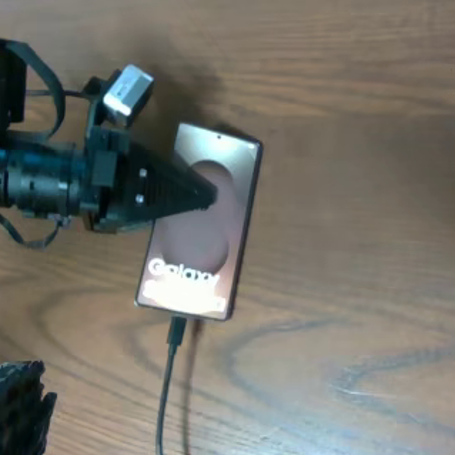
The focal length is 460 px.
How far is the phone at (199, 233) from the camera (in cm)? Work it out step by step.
Real span: about 16.5 cm
Edge pixels: (181, 315), (222, 134)
Span in pixels = sqrt((222 - 181)^2 + (315 - 134)^2) = 186 px
Depth = focal length * real span / span in pixels = 460 * 16.5 / 186 = 40.8 cm
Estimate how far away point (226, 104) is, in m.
0.46
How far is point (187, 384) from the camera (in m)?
0.38
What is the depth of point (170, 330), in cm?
39.6
